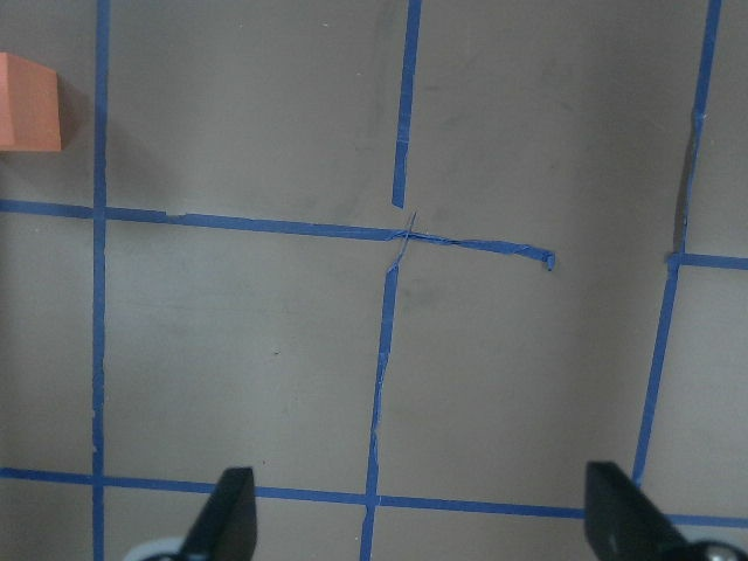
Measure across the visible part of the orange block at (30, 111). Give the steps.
Physical span ≈ 6.6 cm
Edge pixels: (30, 61), (30, 150)
Apparent span = 150 - 61 = 89 px
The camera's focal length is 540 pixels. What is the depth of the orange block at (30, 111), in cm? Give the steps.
Depth = focal length * physical span / apparent span = 540 * 6.6 / 89 = 40.0 cm
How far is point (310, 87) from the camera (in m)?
0.43
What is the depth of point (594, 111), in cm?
43.8
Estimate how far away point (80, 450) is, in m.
0.48
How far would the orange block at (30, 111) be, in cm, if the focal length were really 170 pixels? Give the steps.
Depth = focal length * physical span / apparent span = 170 * 6.6 / 89 = 12.6 cm
